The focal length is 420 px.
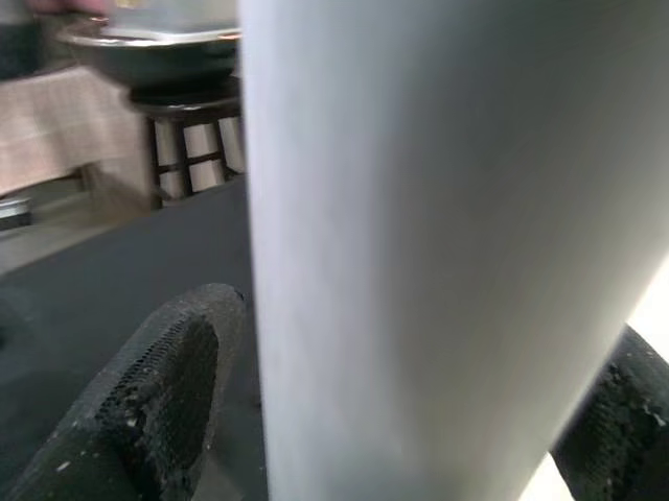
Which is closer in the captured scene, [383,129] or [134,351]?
[383,129]

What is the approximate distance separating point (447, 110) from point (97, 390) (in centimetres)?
6.1

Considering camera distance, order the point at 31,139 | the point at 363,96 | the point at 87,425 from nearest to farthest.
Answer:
the point at 363,96
the point at 87,425
the point at 31,139

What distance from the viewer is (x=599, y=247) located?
0.139ft

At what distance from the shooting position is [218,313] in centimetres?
8.2

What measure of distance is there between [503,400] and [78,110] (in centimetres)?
115.8

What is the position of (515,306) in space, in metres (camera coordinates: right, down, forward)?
(0.020, 0.007, 0.047)

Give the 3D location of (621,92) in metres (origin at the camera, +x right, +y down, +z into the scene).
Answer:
(0.023, -0.012, 0.034)

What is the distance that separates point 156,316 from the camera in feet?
0.255

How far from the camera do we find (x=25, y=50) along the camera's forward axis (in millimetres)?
859

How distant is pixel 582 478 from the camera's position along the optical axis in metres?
0.069

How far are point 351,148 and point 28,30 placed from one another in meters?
1.106

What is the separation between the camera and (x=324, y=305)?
0.174ft

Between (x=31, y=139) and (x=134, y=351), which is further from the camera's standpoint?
(x=31, y=139)

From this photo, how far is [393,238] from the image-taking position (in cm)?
4.6

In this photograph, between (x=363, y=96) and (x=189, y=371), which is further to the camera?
(x=189, y=371)

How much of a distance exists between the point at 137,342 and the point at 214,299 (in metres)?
0.019

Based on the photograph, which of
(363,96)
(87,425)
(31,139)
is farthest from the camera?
(31,139)

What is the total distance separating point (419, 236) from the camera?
0.148 ft

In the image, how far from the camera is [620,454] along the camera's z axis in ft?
0.206

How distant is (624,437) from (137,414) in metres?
0.070

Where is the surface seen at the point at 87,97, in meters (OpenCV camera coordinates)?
(-0.576, -0.345, 0.985)
